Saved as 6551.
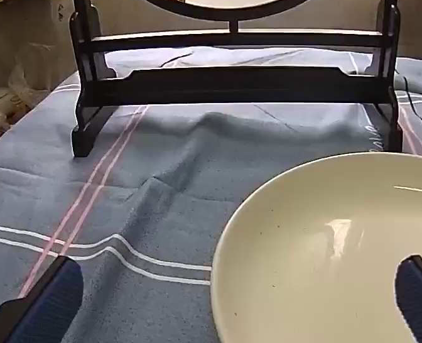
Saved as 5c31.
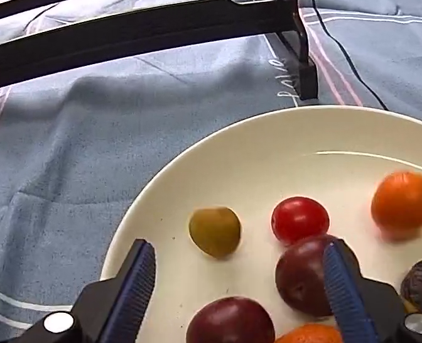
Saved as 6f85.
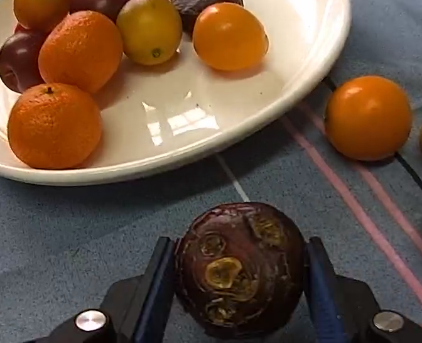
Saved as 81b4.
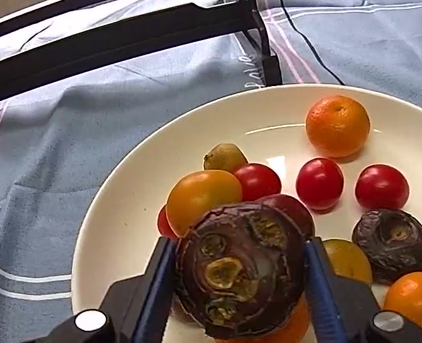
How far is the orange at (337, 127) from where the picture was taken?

237 millimeters

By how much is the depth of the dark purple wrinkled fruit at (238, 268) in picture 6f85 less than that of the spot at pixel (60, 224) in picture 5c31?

141 millimeters

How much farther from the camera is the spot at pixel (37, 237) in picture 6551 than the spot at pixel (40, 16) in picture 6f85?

95 millimeters

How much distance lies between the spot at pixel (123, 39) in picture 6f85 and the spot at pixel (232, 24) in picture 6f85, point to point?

58 millimeters

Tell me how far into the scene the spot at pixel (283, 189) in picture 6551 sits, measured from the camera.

286 millimeters

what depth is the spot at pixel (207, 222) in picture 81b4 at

115 millimeters

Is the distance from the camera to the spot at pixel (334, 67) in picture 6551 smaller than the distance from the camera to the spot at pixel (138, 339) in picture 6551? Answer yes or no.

no

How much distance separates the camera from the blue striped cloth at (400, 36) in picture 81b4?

376 millimeters

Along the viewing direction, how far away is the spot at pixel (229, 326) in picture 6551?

191 millimeters

